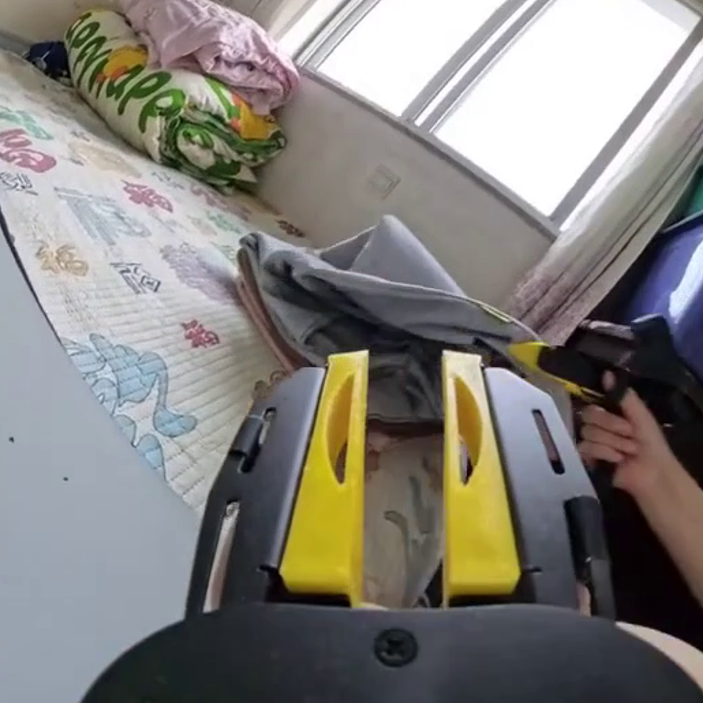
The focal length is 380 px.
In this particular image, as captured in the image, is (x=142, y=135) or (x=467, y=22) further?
(x=467, y=22)

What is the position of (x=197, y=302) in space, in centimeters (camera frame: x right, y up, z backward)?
(-25.8, 8.0, -61.5)

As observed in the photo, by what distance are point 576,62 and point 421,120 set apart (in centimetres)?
93.1

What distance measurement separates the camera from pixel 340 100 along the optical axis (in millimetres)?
1586

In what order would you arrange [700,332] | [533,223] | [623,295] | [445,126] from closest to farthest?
[700,332] → [623,295] → [533,223] → [445,126]

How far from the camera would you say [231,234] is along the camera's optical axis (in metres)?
1.12

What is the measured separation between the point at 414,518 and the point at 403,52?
7.588 feet

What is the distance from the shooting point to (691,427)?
1.855ft

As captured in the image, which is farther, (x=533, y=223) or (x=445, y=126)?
(x=445, y=126)

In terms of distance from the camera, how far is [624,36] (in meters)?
1.31

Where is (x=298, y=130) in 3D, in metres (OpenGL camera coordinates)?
(-0.285, 1.060, -1.684)

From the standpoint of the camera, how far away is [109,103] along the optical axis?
1.13 m

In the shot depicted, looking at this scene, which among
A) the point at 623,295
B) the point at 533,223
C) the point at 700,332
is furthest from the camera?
the point at 533,223

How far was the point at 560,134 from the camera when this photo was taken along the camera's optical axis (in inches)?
61.22

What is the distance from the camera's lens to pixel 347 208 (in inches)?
65.88

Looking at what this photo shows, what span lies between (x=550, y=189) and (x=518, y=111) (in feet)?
1.50

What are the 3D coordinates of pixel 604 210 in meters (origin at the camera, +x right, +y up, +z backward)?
(0.876, 0.505, -1.107)

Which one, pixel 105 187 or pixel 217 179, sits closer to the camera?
pixel 105 187

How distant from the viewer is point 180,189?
3.783ft

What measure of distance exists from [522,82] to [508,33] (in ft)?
1.08

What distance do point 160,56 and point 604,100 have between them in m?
2.04

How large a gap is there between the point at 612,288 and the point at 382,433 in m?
1.00

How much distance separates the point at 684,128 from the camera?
3.069 ft
